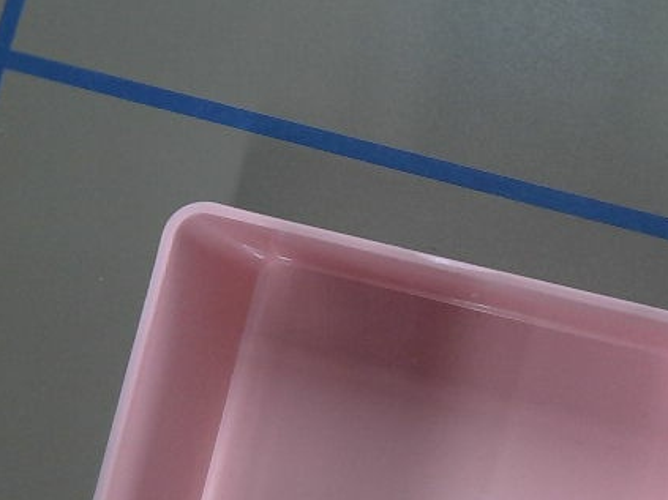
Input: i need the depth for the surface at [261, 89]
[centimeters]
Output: The surface at [261, 89] sits about 37.6 centimeters away.
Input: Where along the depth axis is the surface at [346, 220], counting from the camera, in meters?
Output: Close to 0.363 meters.
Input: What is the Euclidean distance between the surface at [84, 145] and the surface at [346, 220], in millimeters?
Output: Approximately 140 millimeters.
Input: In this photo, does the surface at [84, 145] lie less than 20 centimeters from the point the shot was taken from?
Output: No.
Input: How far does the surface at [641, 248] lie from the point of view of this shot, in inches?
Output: Approximately 13.4 inches.
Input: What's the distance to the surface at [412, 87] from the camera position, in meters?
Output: Looks like 0.365 meters.
